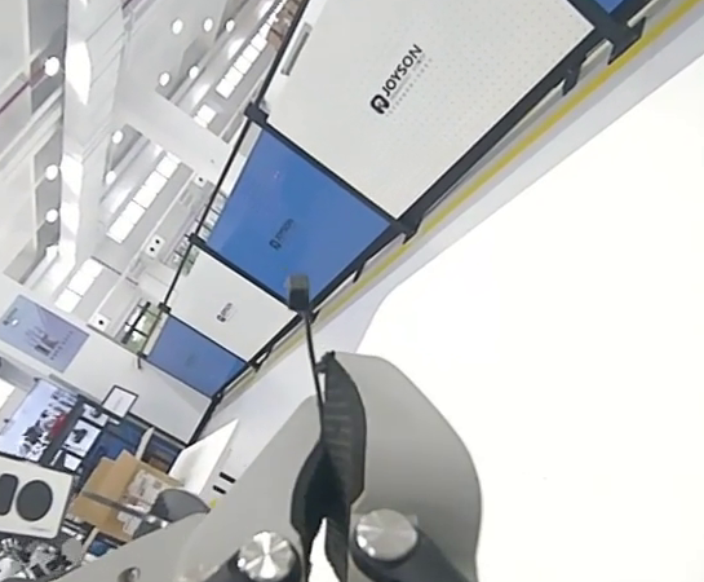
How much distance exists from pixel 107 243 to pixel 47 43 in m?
2.60

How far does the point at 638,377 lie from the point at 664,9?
7.685ft

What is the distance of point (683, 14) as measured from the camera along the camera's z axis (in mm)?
2066

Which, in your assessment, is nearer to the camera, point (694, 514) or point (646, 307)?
point (694, 514)

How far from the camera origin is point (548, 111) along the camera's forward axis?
262.4 cm

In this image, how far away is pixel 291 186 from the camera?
358.1cm

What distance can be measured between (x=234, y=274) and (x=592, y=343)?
4.22 meters

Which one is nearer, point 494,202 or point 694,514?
point 694,514

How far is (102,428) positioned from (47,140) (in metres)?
5.27

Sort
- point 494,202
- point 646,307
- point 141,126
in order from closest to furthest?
1. point 646,307
2. point 494,202
3. point 141,126

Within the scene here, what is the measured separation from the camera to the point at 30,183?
7129 mm

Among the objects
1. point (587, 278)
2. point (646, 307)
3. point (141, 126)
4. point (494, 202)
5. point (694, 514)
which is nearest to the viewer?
point (694, 514)

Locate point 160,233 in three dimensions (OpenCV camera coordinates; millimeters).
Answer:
(-2193, -583, 6971)

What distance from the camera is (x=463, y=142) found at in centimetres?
296.6

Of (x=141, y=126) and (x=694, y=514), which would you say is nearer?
(x=694, y=514)

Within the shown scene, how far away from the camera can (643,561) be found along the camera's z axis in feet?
0.67

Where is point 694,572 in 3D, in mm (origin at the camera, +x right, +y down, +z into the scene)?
(118, 97, 186)

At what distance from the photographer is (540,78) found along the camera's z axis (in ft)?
8.64

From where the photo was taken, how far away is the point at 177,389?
227.99 inches

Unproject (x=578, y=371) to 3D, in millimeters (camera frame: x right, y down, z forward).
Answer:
(123, 47, 314)

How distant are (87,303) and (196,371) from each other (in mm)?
1732

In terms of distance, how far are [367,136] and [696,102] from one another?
2808 millimetres

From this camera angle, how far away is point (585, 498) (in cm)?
24.9
